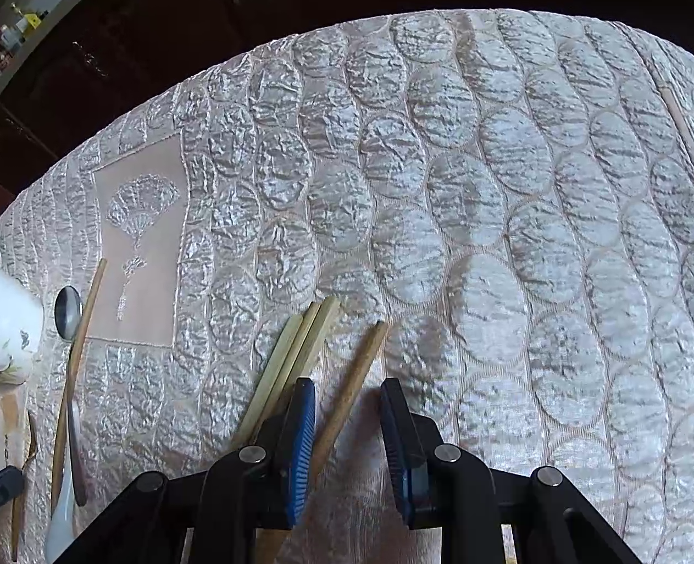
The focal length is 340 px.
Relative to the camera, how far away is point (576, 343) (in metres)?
0.10

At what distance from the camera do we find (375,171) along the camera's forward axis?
151 mm

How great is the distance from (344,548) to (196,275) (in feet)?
0.48

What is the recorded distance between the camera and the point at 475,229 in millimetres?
134

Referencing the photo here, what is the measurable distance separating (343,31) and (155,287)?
7.15 inches

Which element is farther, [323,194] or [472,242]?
[323,194]

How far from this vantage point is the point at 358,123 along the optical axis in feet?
0.50

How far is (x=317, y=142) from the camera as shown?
0.521 feet

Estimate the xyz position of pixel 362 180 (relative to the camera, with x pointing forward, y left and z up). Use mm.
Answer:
(153, -7, 47)

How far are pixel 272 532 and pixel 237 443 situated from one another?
4.1 centimetres

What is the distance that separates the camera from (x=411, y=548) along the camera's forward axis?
0.09m

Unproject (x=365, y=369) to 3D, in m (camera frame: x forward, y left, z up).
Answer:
(0.126, -0.007, -0.033)

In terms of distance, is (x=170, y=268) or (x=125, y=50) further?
(x=125, y=50)

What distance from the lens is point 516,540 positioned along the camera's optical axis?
5.7cm

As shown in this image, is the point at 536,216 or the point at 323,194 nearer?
the point at 536,216

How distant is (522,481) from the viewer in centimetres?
6.7

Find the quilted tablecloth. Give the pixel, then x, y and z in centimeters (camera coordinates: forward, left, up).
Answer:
(501, 189), at (13.3, -6.7, 4.1)

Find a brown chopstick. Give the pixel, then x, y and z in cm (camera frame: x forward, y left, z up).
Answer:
[364,359], at (12.7, -0.7, -3.0)

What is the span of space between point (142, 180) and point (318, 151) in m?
0.13
